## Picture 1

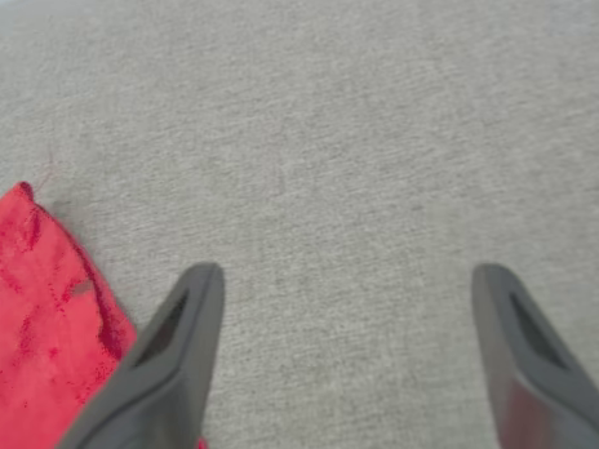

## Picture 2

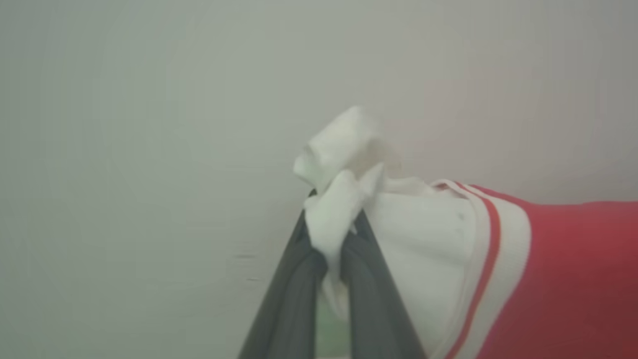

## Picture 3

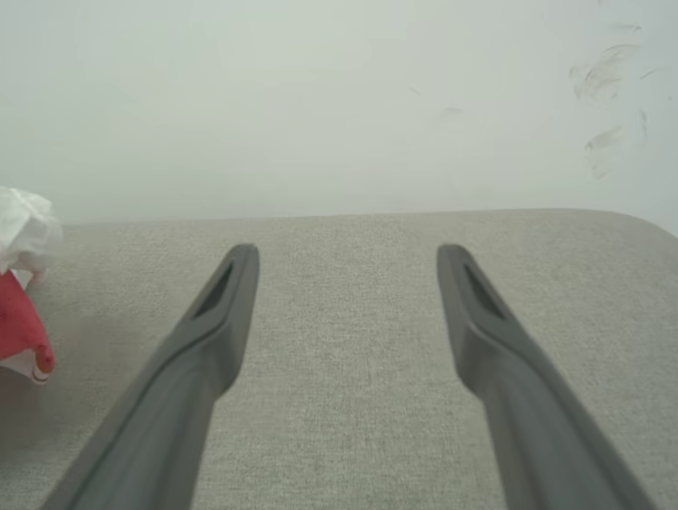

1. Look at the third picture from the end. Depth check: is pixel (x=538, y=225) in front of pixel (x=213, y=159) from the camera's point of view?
yes
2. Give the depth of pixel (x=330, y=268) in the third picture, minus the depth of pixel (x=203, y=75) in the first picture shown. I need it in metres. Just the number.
0.107
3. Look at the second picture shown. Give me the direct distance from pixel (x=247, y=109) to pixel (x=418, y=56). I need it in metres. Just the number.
0.154
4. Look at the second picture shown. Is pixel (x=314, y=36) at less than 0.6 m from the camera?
yes
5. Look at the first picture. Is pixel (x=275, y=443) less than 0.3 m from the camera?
yes
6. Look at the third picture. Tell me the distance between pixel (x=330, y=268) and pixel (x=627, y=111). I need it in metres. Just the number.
0.477
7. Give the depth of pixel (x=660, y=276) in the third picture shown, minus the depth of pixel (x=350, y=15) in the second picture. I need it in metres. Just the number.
0.131
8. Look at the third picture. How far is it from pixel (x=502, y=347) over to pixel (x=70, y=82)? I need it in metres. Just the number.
0.663
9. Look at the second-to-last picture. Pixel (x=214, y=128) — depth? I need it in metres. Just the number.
0.266
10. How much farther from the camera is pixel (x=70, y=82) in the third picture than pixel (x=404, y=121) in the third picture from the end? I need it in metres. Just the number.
0.337
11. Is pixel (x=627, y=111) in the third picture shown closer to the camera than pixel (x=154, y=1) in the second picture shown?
no
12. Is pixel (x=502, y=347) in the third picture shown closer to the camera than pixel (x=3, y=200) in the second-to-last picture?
yes
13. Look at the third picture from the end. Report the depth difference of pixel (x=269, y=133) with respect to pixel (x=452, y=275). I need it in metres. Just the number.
0.059
